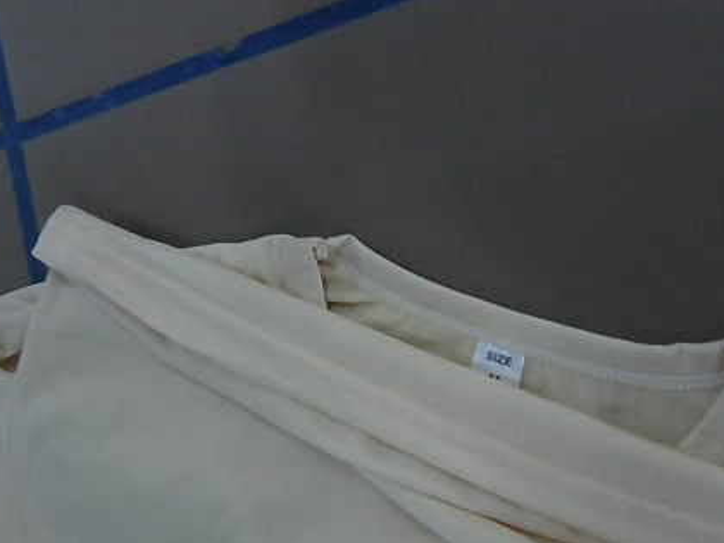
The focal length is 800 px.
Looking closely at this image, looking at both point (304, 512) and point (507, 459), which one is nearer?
point (507, 459)

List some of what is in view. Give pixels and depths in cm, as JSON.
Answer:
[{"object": "white neck label", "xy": [499, 362], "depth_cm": 31.1}]

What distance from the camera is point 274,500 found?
349 mm

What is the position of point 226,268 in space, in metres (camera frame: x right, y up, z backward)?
(-0.059, 0.002, -0.353)

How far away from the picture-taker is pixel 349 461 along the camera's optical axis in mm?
336

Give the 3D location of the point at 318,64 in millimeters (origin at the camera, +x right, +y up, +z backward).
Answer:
(-19, 88, -335)

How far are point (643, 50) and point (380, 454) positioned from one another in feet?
0.620

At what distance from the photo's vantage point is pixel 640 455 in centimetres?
28.4

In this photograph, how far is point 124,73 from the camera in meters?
0.373

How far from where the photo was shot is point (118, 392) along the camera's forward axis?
0.377m

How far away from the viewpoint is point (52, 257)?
1.210ft

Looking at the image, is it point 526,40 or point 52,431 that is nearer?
point 526,40

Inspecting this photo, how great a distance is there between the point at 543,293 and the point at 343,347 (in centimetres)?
8.6

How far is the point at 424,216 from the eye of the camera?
32.2cm

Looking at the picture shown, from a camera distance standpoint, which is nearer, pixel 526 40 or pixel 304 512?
pixel 526 40

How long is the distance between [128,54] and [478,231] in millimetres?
185

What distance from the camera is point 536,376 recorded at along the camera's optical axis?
30.5 centimetres
